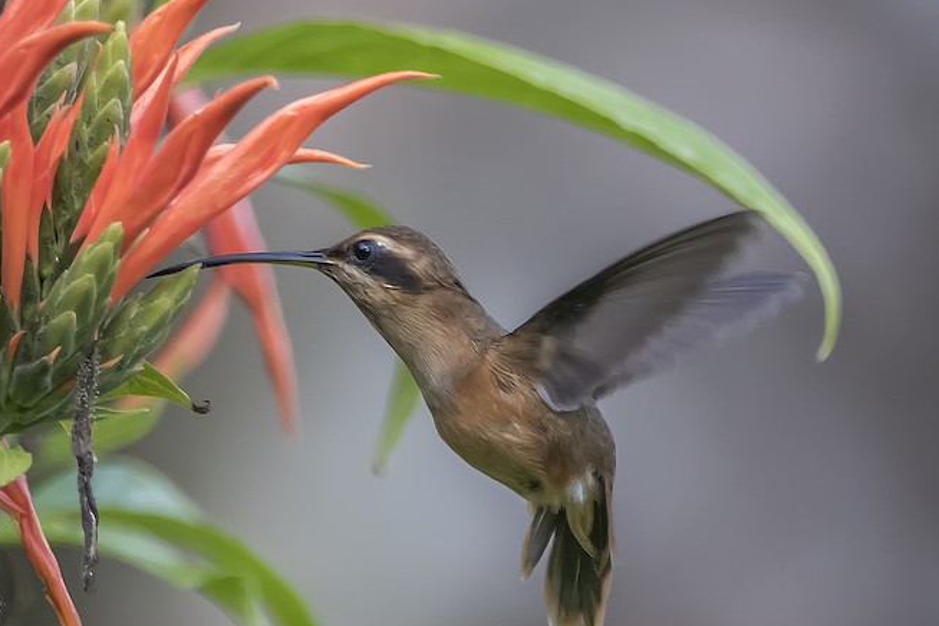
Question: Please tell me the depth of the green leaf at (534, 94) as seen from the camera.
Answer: 385 mm

